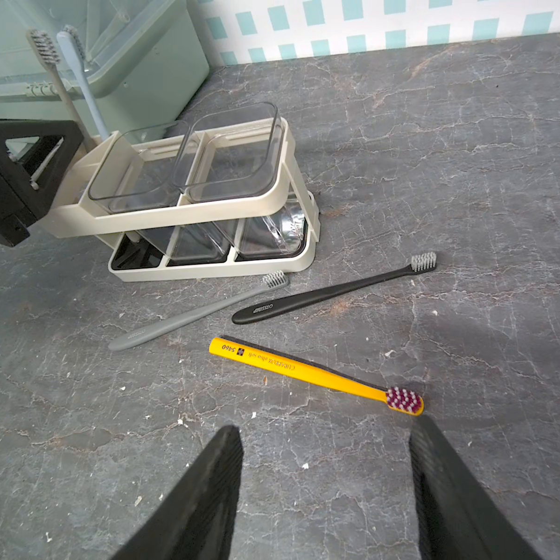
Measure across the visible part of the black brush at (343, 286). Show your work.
True span ≈ 18.5 cm
Edge pixels: (231, 319), (436, 259)
Apparent span = sqrt((436 - 231)^2 + (319 - 259)^2) = 214 px
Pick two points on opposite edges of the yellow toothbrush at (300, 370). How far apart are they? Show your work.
True span ≈ 17.7 cm
Edge pixels: (210, 344), (424, 406)
Apparent span = sqrt((424 - 210)^2 + (406 - 344)^2) = 223 px
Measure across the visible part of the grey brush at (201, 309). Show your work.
True span ≈ 18.2 cm
Edge pixels: (108, 347), (286, 276)
Apparent span = sqrt((286 - 108)^2 + (347 - 276)^2) = 192 px
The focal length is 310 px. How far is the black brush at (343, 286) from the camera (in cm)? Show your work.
Depth = focal length * true span / apparent span = 310 * 18.5 / 214 = 26.8 cm
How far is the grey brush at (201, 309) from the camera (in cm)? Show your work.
Depth = focal length * true span / apparent span = 310 * 18.2 / 192 = 29.4 cm
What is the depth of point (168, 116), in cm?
47.0
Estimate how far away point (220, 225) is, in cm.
27.7
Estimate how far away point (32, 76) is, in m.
0.403
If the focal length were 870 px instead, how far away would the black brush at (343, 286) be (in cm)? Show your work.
Depth = focal length * true span / apparent span = 870 * 18.5 / 214 = 75.2 cm
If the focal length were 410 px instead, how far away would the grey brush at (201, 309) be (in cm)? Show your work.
Depth = focal length * true span / apparent span = 410 * 18.2 / 192 = 38.9 cm
